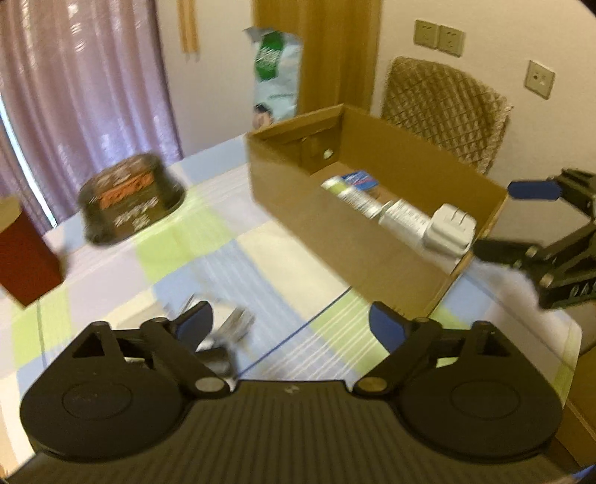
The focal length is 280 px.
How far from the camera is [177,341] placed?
80 mm

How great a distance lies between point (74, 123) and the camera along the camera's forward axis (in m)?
0.909

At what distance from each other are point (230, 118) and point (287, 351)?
0.737 meters

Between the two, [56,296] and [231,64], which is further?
[231,64]

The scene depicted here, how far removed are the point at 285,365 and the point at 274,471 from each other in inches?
10.45

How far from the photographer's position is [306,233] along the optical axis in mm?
373

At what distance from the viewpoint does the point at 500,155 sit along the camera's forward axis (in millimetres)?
642

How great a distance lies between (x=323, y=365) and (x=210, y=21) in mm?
878

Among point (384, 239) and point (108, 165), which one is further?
point (108, 165)

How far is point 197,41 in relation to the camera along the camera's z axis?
69.9cm

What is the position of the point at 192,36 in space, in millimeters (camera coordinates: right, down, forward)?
(-327, -660, 689)

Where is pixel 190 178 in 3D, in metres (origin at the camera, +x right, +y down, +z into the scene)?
(-0.202, -0.119, 0.520)

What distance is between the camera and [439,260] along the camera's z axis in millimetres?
325

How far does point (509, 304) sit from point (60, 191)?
5.507ft

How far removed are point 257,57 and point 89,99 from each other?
998mm

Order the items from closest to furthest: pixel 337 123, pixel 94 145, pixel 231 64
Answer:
pixel 337 123 < pixel 231 64 < pixel 94 145

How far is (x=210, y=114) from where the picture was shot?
89.5cm

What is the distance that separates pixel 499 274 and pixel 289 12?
70.9 cm

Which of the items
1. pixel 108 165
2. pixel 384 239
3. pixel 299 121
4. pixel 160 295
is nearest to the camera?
pixel 384 239

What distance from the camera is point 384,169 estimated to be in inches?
18.39

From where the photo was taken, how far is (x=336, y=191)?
0.940 feet

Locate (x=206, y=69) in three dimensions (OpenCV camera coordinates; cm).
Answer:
(-27.6, -54.9, 75.2)

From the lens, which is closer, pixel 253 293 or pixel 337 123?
pixel 253 293
